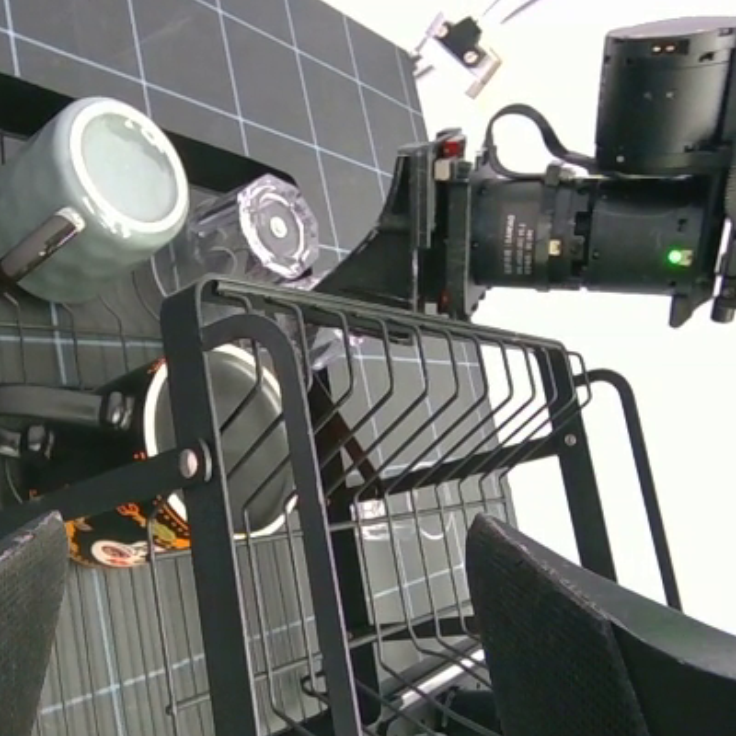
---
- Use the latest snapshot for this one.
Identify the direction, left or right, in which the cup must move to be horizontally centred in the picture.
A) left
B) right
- B) right
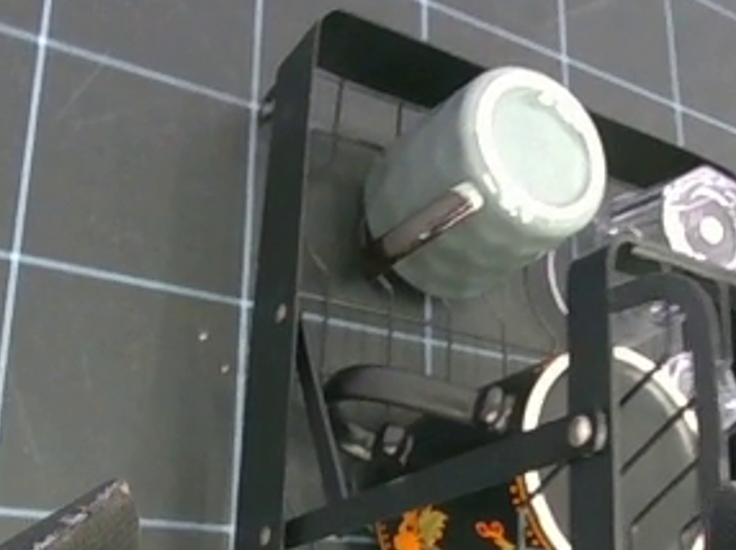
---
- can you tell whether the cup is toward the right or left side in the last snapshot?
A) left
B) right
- B) right
